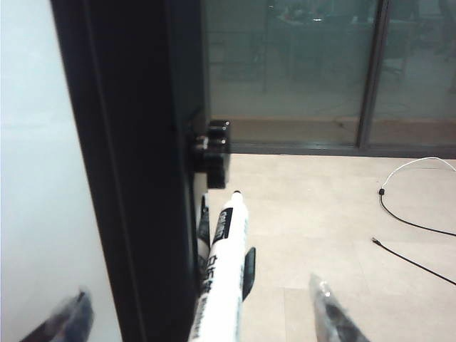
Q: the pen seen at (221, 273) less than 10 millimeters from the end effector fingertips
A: No
